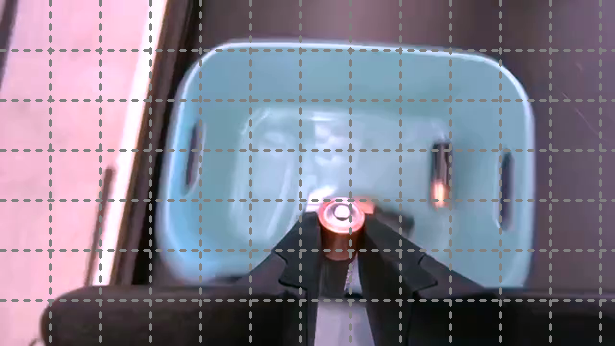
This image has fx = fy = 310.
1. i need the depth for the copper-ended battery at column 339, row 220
0.093 meters.
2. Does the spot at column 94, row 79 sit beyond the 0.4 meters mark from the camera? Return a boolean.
False
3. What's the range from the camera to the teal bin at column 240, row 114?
0.239 meters.
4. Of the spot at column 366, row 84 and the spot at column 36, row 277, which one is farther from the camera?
The spot at column 36, row 277.
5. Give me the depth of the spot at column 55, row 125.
0.298 meters.
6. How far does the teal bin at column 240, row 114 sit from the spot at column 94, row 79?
0.175 meters.
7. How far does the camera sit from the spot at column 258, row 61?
0.208 meters.
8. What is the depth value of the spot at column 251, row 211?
0.258 meters.
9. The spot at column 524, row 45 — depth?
0.255 meters.
